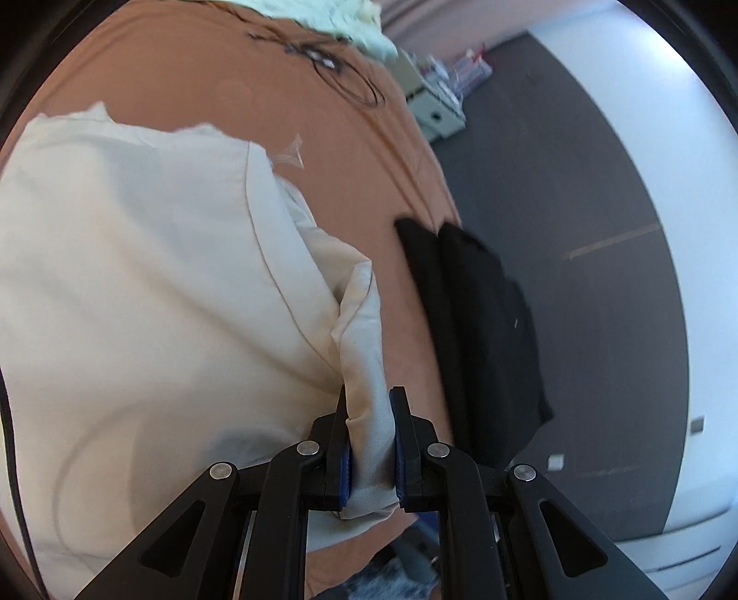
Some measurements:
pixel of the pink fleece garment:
not found
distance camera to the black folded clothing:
0.33 metres
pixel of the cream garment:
(139, 286)
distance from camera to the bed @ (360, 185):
0.34 metres
